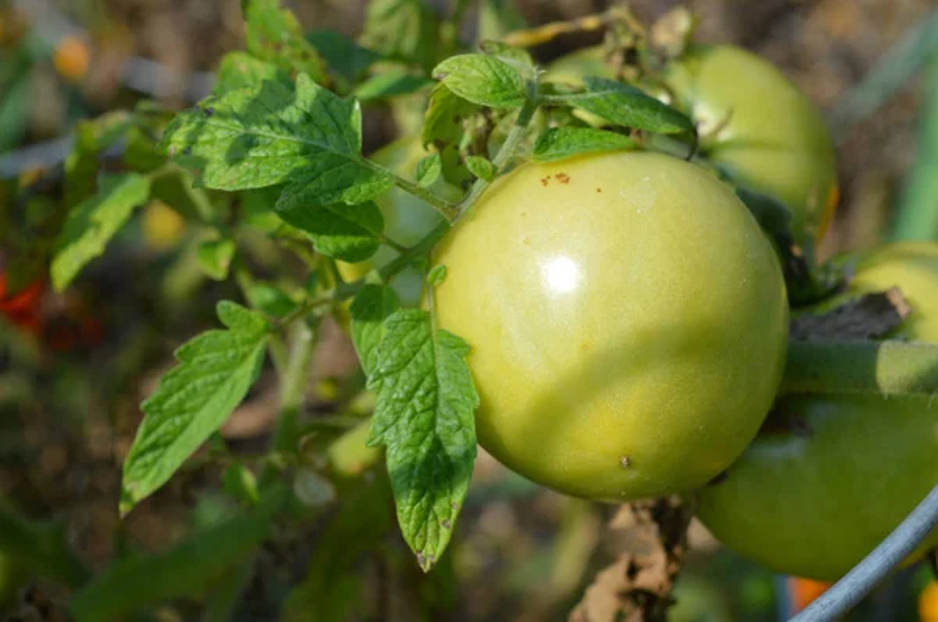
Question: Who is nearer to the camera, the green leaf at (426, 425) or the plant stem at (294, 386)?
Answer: The green leaf

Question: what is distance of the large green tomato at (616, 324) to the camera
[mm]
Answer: 301 millimeters

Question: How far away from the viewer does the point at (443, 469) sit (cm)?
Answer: 30.4 centimeters

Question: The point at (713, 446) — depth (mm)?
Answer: 315 millimeters

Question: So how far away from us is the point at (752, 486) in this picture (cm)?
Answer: 34.9 centimeters

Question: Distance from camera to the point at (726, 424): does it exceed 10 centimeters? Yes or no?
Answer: Yes

